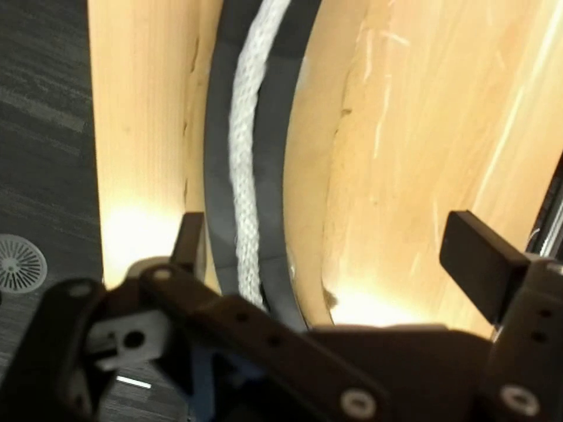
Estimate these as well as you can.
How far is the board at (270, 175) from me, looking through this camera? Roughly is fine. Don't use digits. Three hundred forty-four millimetres.
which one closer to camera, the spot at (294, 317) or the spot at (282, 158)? The spot at (282, 158).
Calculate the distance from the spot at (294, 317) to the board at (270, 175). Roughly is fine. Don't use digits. One hundred forty-three millimetres.
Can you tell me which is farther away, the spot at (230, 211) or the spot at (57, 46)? The spot at (57, 46).
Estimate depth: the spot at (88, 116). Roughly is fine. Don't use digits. One thousand two hundred sixty-six millimetres.
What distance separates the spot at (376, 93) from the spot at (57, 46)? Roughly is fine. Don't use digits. One thousand one hundred fifteen millimetres.
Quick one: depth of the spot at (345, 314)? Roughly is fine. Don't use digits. Five hundred six millimetres.
